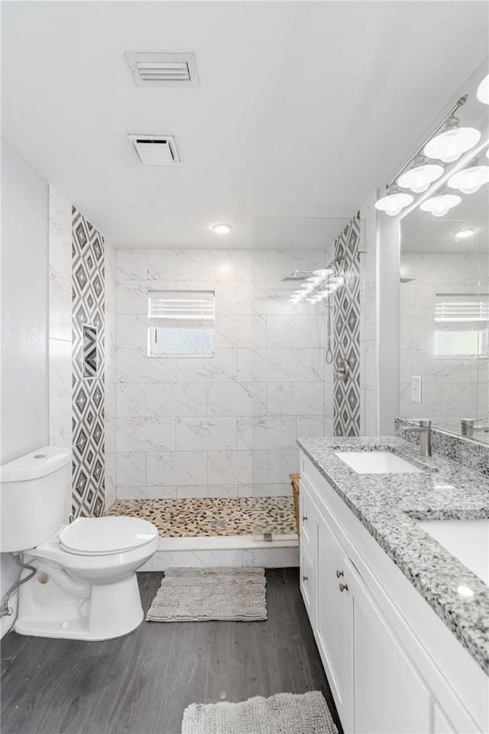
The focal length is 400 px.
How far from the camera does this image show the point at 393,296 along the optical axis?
2260 millimetres

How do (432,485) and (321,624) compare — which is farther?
(321,624)

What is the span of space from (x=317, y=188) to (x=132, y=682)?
9.00ft

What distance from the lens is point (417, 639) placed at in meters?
0.79

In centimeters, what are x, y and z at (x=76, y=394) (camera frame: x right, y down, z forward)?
(-119, 19, 284)

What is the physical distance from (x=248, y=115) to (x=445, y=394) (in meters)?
1.51

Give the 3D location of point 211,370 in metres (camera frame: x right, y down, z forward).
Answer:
(-0.31, 0.03, 3.79)

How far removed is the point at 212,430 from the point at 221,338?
34.4 inches

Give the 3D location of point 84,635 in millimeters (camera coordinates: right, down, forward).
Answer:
(-776, 1302, 1957)

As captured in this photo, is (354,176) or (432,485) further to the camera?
(354,176)

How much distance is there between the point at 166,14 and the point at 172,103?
43 cm

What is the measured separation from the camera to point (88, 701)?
5.20 ft

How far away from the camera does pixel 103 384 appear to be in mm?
3447

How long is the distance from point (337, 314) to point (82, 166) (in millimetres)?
1783

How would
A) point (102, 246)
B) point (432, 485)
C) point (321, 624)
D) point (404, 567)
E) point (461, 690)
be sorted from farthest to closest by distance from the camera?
point (102, 246) → point (321, 624) → point (432, 485) → point (404, 567) → point (461, 690)

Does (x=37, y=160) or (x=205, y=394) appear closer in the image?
(x=37, y=160)

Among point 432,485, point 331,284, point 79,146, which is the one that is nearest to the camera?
point 432,485

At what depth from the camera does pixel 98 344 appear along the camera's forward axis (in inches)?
131

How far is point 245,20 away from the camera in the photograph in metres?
1.30

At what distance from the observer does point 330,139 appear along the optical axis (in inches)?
78.0

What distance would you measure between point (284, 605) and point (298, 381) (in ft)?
4.69

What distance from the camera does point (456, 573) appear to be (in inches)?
30.4

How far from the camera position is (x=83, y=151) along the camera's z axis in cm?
208
